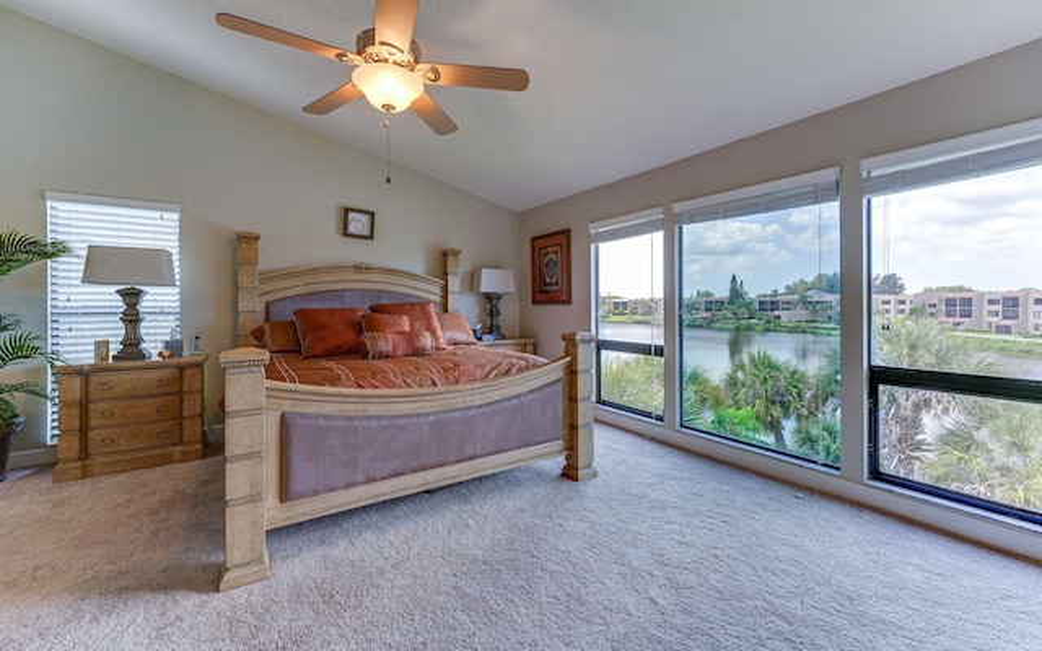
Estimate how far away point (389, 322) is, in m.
3.596
